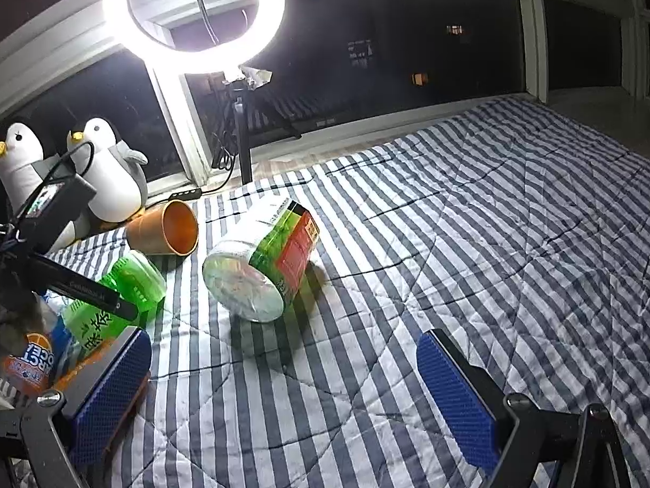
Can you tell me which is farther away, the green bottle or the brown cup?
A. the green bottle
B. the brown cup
B
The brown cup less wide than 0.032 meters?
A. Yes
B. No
B
